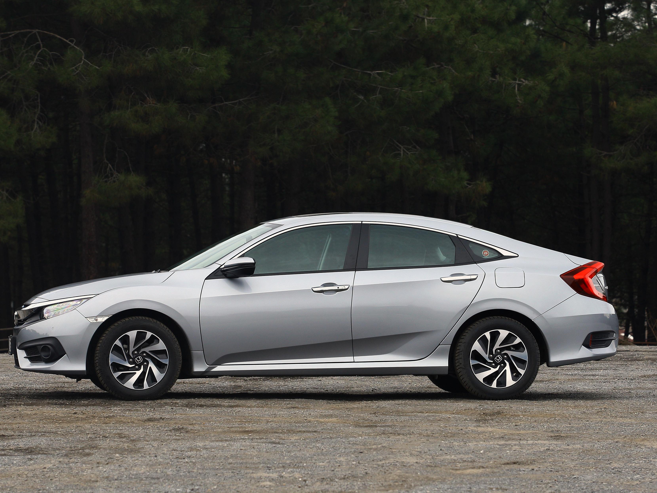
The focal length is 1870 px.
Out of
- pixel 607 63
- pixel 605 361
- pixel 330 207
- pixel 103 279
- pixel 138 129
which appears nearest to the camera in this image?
pixel 103 279

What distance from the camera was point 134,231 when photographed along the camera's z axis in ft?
238

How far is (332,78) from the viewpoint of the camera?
165 feet

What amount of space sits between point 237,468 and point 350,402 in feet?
20.4

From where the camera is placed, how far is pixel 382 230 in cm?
1755

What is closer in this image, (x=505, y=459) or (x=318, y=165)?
(x=505, y=459)

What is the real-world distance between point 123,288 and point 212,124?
3394 centimetres

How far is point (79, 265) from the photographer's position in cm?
7840

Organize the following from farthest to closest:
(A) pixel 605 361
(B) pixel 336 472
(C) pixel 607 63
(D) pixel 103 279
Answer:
(C) pixel 607 63 > (A) pixel 605 361 > (D) pixel 103 279 > (B) pixel 336 472

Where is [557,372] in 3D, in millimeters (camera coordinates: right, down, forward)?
(2882, 1582, 23587)

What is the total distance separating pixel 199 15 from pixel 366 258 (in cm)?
3209

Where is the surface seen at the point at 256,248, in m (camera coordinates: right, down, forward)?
(-0.66, 0.02, 17.16)

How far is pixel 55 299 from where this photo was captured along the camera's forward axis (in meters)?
16.8

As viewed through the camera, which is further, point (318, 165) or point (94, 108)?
point (318, 165)

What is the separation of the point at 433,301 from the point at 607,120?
48914 mm

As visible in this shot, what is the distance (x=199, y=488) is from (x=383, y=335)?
280 inches

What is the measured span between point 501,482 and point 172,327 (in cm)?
694

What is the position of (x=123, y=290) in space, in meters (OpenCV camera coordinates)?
(-1.82, 0.39, 16.68)

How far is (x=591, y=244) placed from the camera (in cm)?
6767

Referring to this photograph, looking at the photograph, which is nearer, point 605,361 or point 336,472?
point 336,472

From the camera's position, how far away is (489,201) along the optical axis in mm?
78297

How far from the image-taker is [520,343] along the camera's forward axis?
56.3 ft

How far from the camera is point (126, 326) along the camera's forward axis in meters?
16.5
